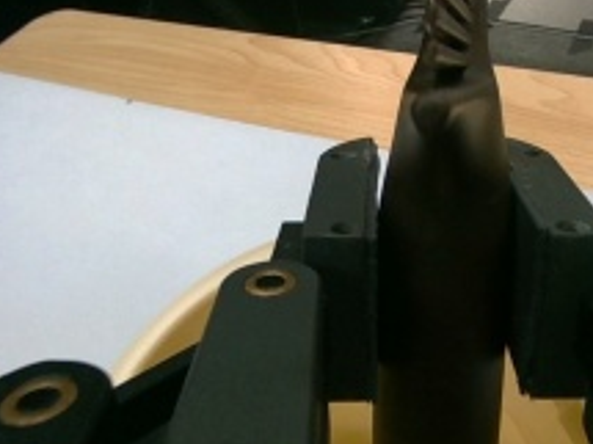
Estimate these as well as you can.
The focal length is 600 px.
Operator: how far is the surface at (484, 219) from the surface at (558, 230) in real life
Robot: 1.1 cm
Operator: Is the distance from the camera to the surface at (246, 56) greater than the distance to the surface at (423, 412)?
A) Yes B) No
Robot: A
Operator: From where the camera stands, is the surface at (508, 122) or the surface at (558, 230) closer?
A) the surface at (558, 230) B) the surface at (508, 122)
Robot: A
Operator: how far between the surface at (288, 150) and the surface at (423, 412)
A) 32.1 cm B) 9.7 cm C) 14.5 cm D) 21.6 cm
Robot: D
Operator: I'd like the distance from the camera to the surface at (500, 216).
A) 8.4 cm B) 1.8 cm C) 3.8 cm
Robot: A
Operator: I need the actual distance from the surface at (246, 56) to the surface at (500, 216), not the on-screen one.
A) 33.7 cm B) 17.6 cm
Robot: A
Operator: Is the surface at (484, 219) nearer the camera than the surface at (288, 150) is?
A) Yes B) No
Robot: A
